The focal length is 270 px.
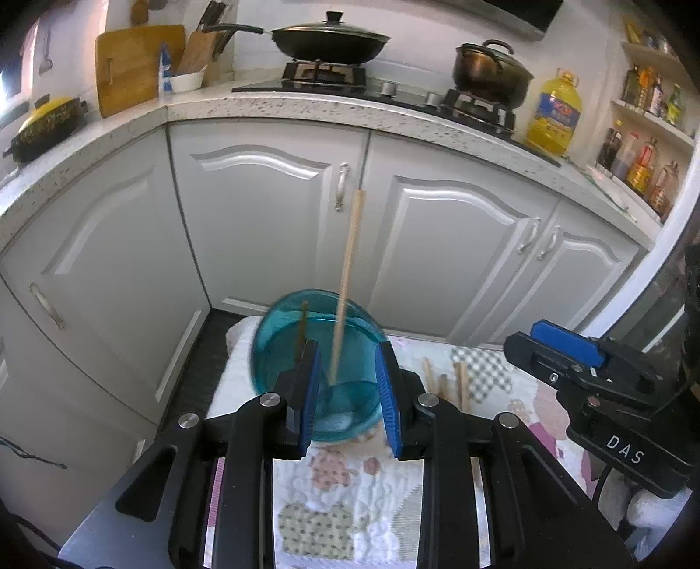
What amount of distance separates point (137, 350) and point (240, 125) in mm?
568

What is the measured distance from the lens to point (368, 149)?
1.518ft

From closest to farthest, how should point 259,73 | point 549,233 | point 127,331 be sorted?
1. point 127,331
2. point 549,233
3. point 259,73

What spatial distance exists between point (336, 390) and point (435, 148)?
1.442ft

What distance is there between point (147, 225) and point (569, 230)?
1011 mm

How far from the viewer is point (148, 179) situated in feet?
1.438

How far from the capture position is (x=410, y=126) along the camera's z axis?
15.56 inches

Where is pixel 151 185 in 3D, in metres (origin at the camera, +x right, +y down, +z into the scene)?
(-0.435, -0.226, 0.456)

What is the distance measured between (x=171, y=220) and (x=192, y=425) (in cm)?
68.4

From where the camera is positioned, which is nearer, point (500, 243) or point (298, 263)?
point (500, 243)

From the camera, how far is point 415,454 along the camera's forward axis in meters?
0.068

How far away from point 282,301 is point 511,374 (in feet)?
1.206

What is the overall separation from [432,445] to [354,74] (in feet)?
2.654

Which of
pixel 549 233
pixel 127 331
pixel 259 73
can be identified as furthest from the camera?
pixel 259 73

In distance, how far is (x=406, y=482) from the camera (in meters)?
0.246

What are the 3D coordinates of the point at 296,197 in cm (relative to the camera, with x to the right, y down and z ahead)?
(-10.6, -19.2, 55.3)

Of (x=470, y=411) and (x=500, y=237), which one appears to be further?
(x=500, y=237)

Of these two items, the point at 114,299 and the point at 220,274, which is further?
the point at 220,274

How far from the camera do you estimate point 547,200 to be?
456mm

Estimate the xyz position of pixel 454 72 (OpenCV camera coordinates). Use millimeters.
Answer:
(300, -593, 527)

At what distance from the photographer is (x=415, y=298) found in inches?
29.01

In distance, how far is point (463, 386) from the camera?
1.108 ft

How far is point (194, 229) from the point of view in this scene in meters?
0.646
